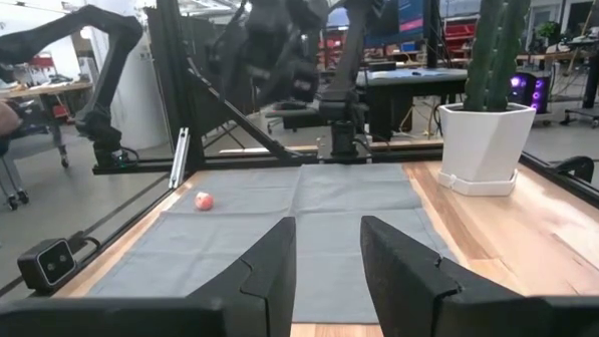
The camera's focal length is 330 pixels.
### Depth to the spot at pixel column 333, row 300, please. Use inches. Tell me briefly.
The camera sees the spot at pixel column 333, row 300 at a depth of 13.5 inches.

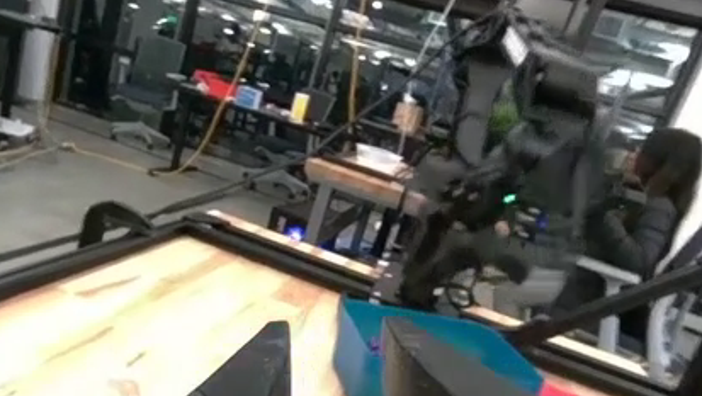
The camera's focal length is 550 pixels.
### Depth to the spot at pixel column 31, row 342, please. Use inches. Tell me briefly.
The camera sees the spot at pixel column 31, row 342 at a depth of 17.0 inches.

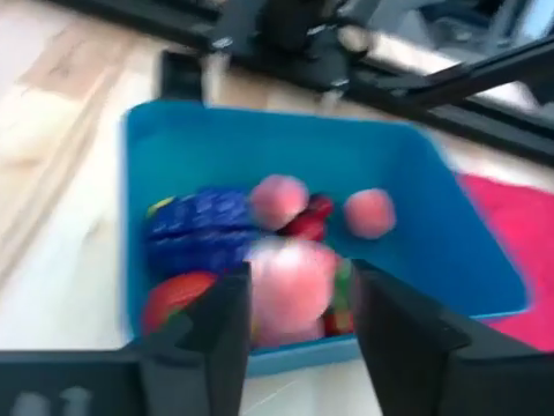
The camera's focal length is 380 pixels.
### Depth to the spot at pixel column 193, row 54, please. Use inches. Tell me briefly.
The camera sees the spot at pixel column 193, row 54 at a depth of 12.2 inches.

